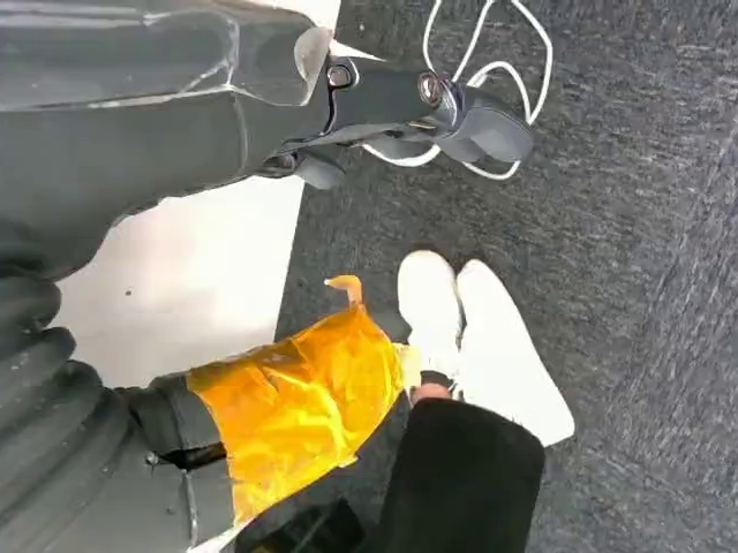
Operator: What's the distance to the surface at (405, 493) from the camera position, in centimetres? Round it. Return JSON.
Robot: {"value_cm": 51}
Operator: What's the distance to the surface at (149, 244) from the camera position, in centimetres? Round it. Return JSON.
Robot: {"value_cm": 85}
Operator: What's the distance to the surface at (308, 217) from the camera position, in centimetres? Round it. Return JSON.
Robot: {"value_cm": 103}
Operator: What's the distance to the surface at (461, 369) from the camera position, in centimetres? Round it. Return JSON.
Robot: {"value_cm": 65}
Operator: What's the distance to the surface at (703, 251) from the camera position, in centimetres? Round it. Return JSON.
Robot: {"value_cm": 53}
Operator: What's the distance to the surface at (203, 207) from the camera position, in centimetres? Round it. Return JSON.
Robot: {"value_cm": 90}
Operator: Please report the distance between the lens and the surface at (435, 440). Report lengths in centimetres. Round it. Return JSON.
Robot: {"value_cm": 56}
Operator: Distance between the surface at (405, 493) and the surface at (703, 251) please
Report lengths in centimetres. Round it. Return JSON.
Robot: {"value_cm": 43}
